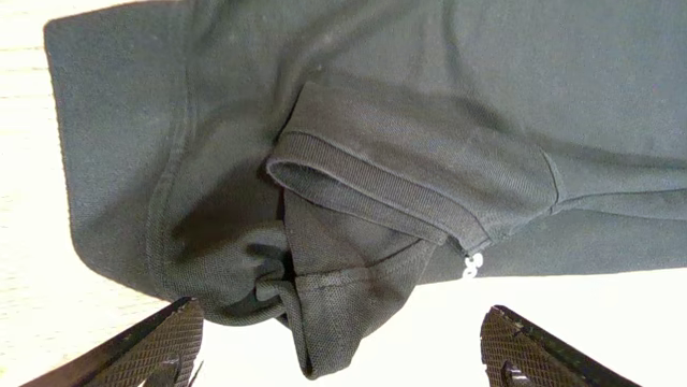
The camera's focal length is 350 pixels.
* **the black T-shirt near (430, 118) observed depth:** 0.204 m
* **the surface at (419, 209) distance to camera:** 0.178 m
* **excess range of the surface at (558, 23) relative to the surface at (118, 82):** 0.045 m
* **lens-to-surface at (49, 262) distance:** 0.182 m
* **the surface at (646, 119) distance to camera:** 0.247 m
